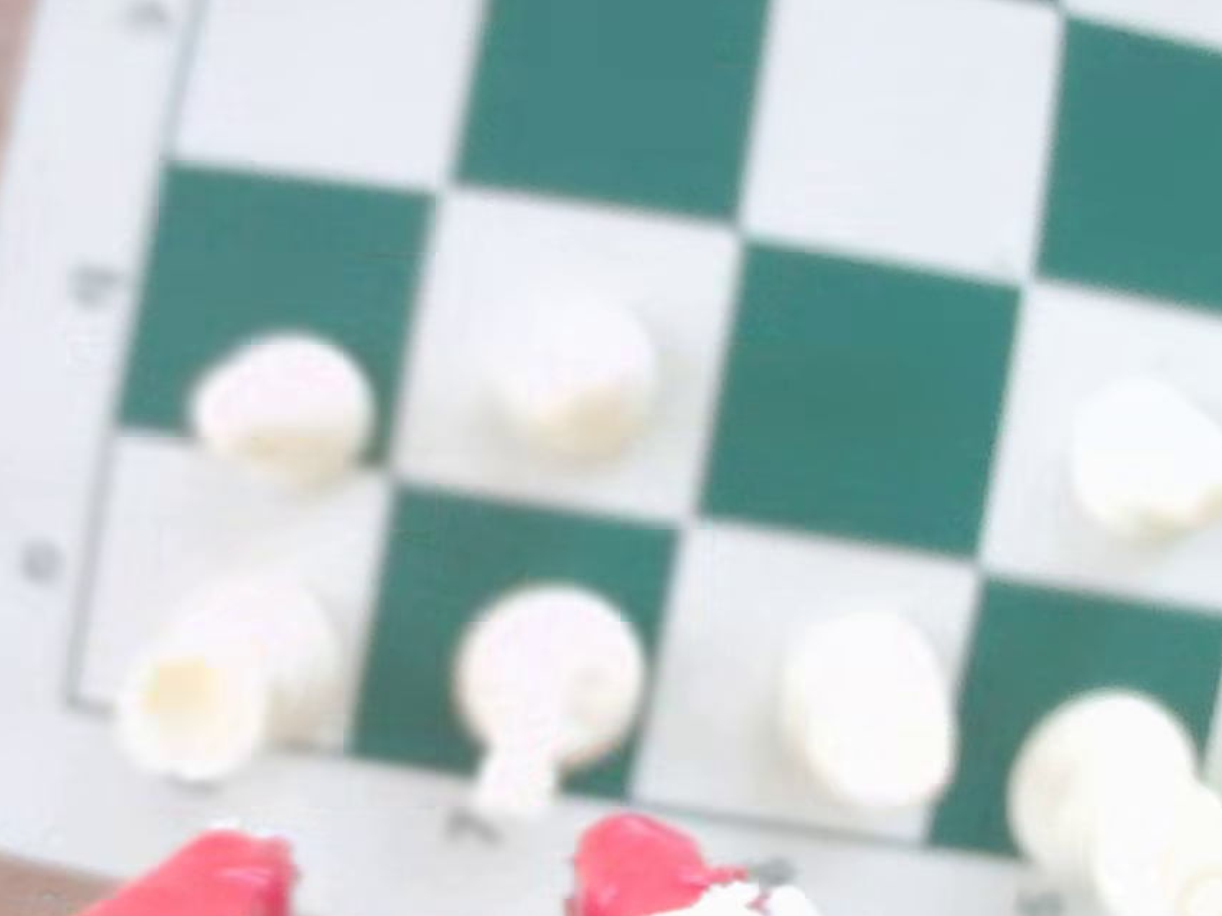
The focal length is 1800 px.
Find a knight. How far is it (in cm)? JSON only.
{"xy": [546, 670], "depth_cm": 21.1}
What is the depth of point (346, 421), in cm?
21.8
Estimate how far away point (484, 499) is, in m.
0.221
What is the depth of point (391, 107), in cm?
21.9
